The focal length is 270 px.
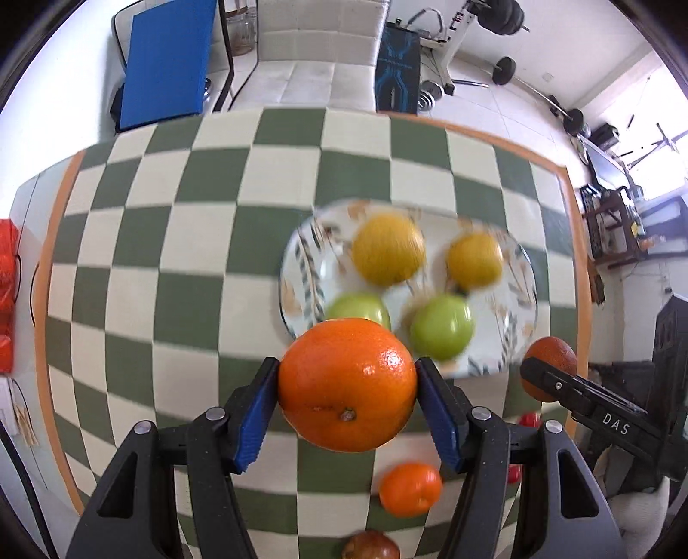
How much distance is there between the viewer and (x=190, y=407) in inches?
8.50

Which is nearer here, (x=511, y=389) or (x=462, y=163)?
(x=511, y=389)

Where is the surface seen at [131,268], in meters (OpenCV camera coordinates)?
(-0.240, -0.027, 0.221)

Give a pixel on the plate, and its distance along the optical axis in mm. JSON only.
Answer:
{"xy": [301, 275], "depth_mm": 228}

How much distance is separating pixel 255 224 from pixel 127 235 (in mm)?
167

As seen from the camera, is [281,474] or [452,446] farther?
[281,474]

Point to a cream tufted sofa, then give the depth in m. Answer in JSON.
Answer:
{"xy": [309, 73], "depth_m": 0.622}

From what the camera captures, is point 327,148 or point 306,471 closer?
point 306,471

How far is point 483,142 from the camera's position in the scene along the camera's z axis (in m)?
0.299

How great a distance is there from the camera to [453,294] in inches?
10.09

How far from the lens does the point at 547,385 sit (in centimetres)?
11.7

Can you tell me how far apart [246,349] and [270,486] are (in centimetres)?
15.3

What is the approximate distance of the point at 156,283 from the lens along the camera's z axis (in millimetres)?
225

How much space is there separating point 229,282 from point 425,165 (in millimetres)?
254

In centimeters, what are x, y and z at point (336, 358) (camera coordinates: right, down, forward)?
(-0.3, 2.4, 9.2)

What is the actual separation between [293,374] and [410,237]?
14.2 centimetres

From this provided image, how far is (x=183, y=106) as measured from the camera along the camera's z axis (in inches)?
19.82

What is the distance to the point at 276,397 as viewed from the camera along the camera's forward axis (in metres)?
0.103

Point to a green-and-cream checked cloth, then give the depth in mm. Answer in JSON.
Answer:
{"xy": [206, 241], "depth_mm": 237}

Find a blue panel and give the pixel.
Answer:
(165, 60)

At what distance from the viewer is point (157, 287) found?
0.225 meters

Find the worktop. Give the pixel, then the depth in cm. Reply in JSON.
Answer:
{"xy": [129, 241], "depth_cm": 22.4}
